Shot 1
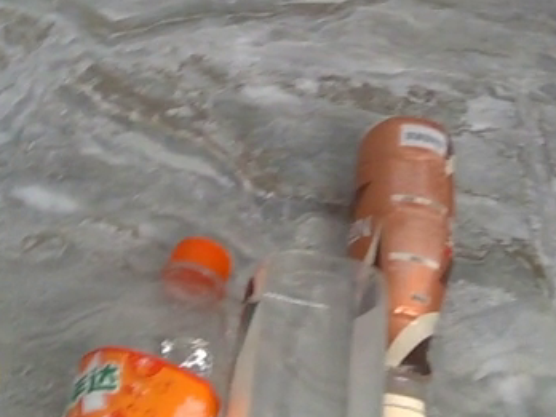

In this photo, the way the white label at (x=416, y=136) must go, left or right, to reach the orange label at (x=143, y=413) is left.
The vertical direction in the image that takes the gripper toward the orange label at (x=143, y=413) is down.
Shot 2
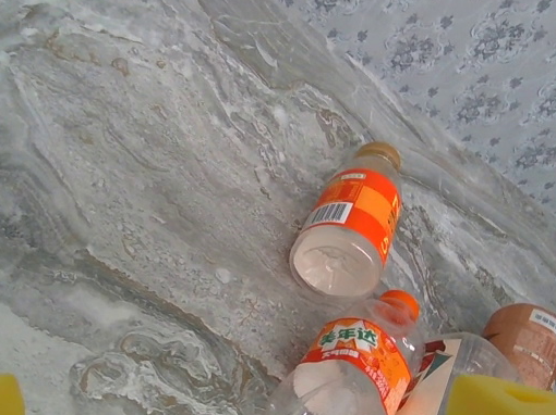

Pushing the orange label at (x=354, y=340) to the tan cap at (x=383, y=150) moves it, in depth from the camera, farther
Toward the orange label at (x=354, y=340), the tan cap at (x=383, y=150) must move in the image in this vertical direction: down.
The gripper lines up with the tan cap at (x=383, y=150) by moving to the right.
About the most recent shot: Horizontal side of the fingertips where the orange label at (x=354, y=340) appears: right
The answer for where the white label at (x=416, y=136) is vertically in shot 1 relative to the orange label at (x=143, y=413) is up.
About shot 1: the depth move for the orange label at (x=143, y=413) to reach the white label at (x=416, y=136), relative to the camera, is farther
